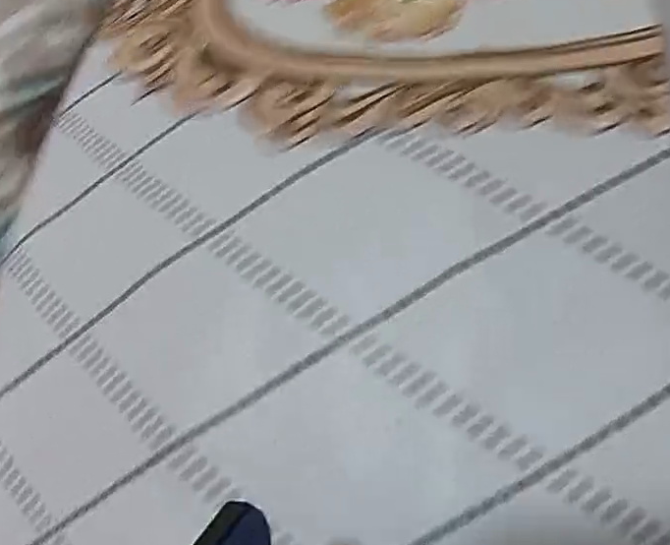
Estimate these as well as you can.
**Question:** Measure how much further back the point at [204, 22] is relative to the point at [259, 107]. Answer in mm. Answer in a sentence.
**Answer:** Depth-wise, the point at [204, 22] exceeds the point at [259, 107] by 37 mm.

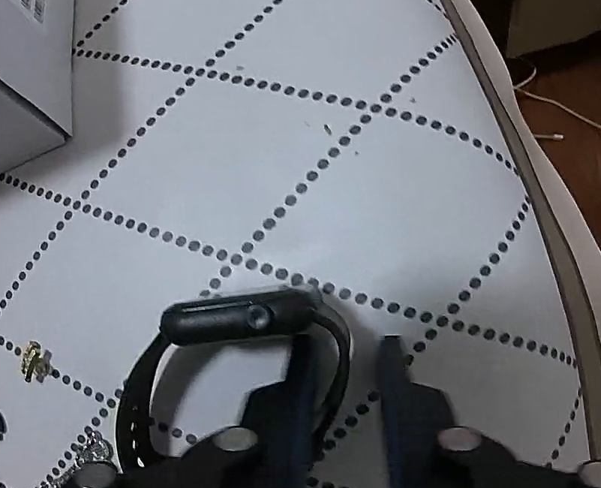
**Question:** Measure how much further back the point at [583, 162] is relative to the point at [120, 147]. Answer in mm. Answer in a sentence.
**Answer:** Depth-wise, the point at [583, 162] exceeds the point at [120, 147] by 402 mm.

